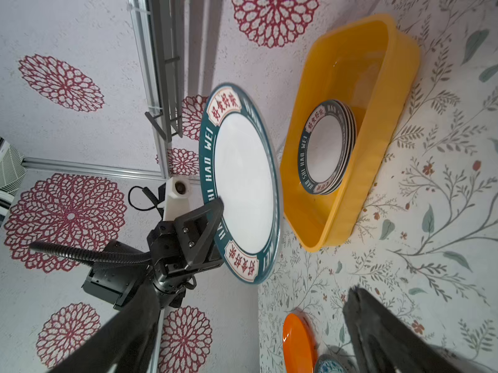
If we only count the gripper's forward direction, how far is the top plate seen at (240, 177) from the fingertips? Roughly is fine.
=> 137 millimeters in the pointing direction.
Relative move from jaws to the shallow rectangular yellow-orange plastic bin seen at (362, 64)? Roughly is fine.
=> The shallow rectangular yellow-orange plastic bin is 198 millimeters right, 96 millimeters up and 365 millimeters forward.
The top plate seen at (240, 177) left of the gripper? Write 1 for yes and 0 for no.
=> 1
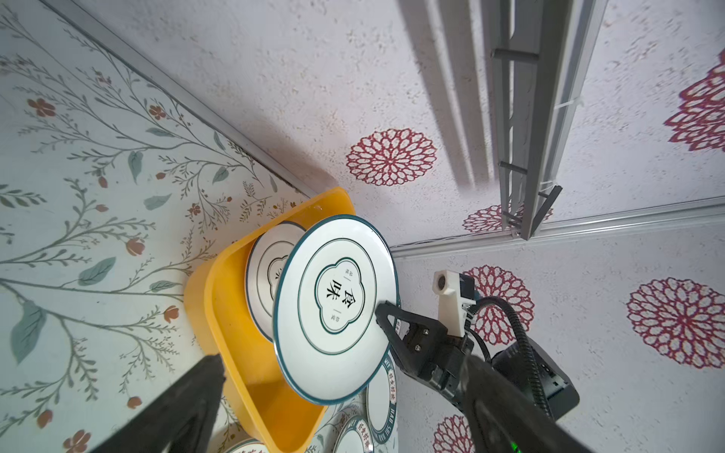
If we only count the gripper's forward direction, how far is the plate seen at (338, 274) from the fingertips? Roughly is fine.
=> 171 millimeters in the pointing direction.
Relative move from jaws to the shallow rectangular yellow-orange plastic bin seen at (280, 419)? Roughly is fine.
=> The shallow rectangular yellow-orange plastic bin is 76 millimeters left, 273 millimeters down and 129 millimeters forward.
